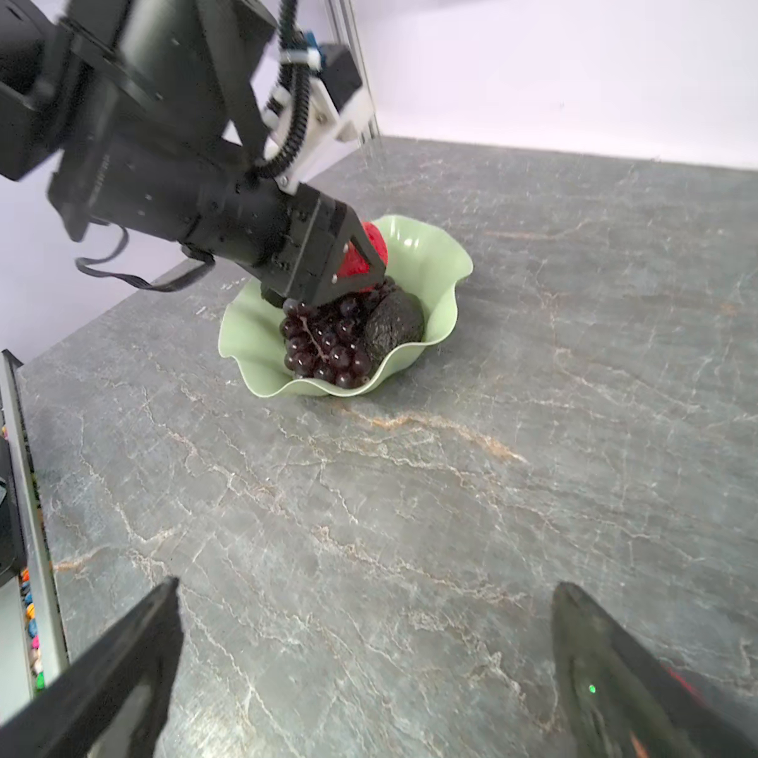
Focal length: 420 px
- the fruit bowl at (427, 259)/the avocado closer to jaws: the avocado
